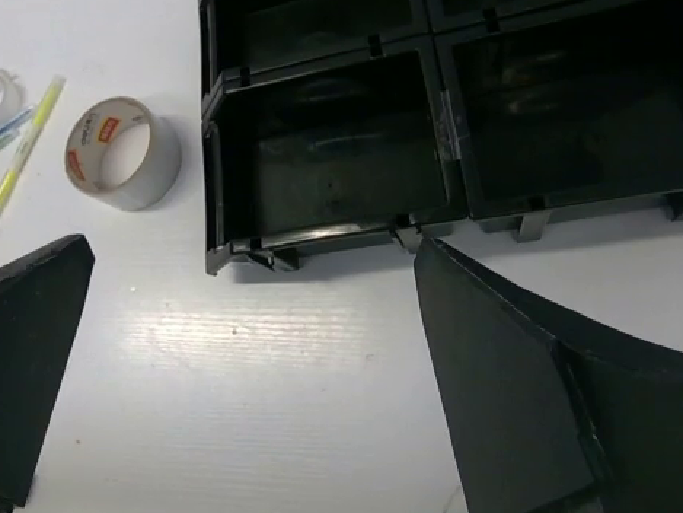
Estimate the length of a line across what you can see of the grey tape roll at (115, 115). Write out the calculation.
Real size ≈ 9.2 cm
Opposite edges: (74, 128), (174, 178)
Size in pixels = √((174 - 74)² + (178 - 128)²) = 112 px
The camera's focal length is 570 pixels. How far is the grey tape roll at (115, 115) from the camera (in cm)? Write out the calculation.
Depth = focal length × real size / size in pixels = 570 × 9.2 / 112 = 46.8 cm
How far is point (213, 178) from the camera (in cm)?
40.4
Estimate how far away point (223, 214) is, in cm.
39.2
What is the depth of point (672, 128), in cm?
35.6
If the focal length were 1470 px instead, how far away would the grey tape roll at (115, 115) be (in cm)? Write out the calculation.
Depth = focal length × real size / size in pixels = 1470 × 9.2 / 112 = 120.7 cm
